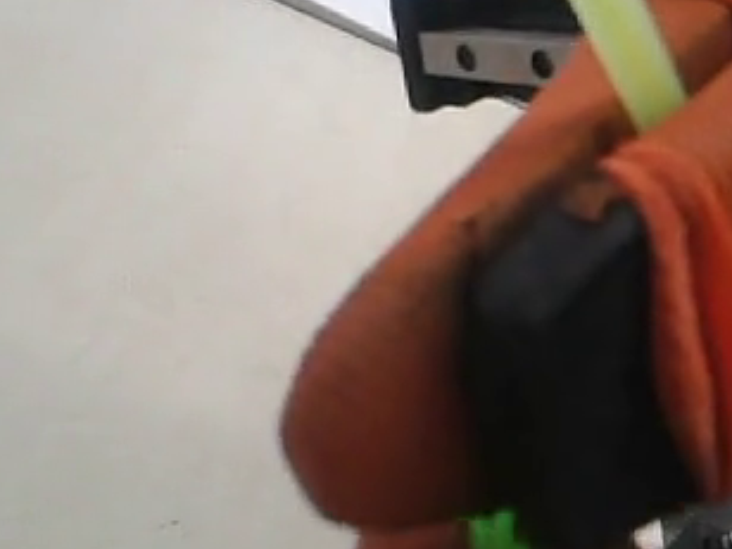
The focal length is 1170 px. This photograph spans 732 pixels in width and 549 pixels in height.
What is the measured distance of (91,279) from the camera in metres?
0.44

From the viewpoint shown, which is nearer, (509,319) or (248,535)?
(509,319)

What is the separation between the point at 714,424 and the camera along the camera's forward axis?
0.10 metres

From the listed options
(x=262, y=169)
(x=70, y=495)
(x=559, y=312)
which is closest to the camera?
(x=559, y=312)

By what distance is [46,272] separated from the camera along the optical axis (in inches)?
17.22

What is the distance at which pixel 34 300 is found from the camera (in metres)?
0.43

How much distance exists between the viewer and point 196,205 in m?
0.49

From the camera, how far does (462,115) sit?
61.7 cm

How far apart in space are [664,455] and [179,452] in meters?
0.33

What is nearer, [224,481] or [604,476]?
[604,476]

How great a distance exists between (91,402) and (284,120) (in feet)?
0.63

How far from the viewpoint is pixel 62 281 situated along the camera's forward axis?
0.44 m

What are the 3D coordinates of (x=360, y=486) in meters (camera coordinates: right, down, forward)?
(0.000, 0.016, 0.090)

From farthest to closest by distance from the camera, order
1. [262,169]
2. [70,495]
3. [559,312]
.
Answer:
[262,169]
[70,495]
[559,312]

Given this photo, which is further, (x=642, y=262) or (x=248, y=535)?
(x=248, y=535)

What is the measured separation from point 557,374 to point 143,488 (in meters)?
0.32

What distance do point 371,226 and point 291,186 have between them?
4.0 cm

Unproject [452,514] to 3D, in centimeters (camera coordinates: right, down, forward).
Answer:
(0.7, 1.9, 9.5)

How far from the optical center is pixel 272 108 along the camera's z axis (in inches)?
21.86

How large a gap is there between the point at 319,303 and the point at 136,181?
0.293 feet

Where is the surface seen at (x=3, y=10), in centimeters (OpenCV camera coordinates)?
(-15.7, -11.5, 52.6)

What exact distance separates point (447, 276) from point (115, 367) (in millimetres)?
343

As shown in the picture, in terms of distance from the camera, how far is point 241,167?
0.52 metres
